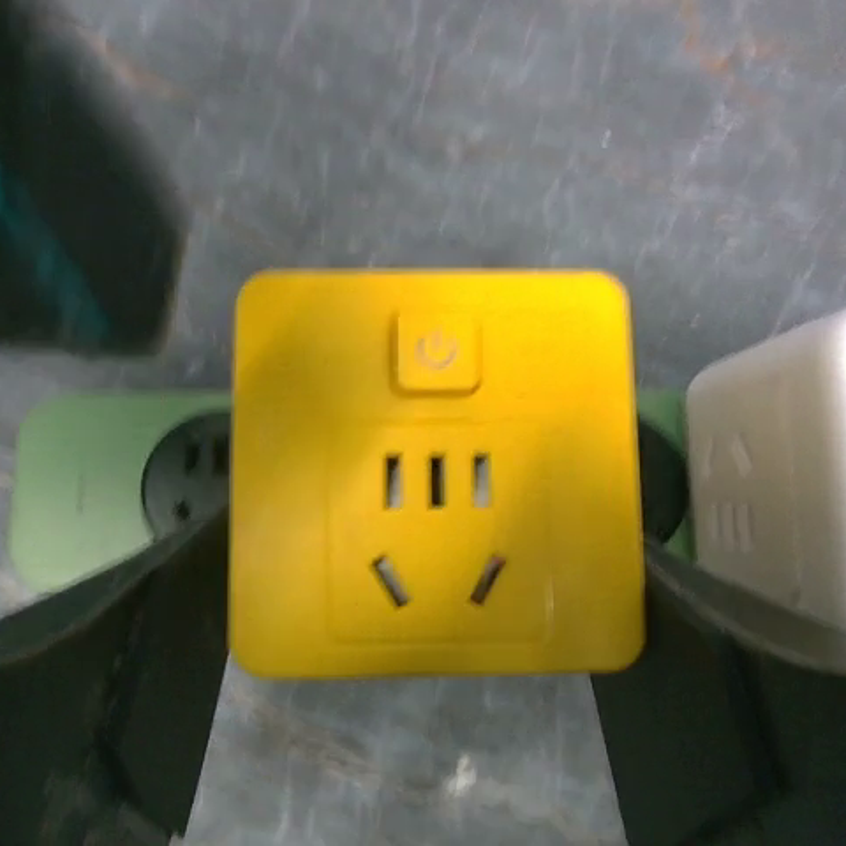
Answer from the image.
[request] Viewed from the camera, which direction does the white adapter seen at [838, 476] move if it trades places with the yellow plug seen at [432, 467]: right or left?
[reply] left
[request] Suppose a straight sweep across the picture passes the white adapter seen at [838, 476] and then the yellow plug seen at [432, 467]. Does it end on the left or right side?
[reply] left
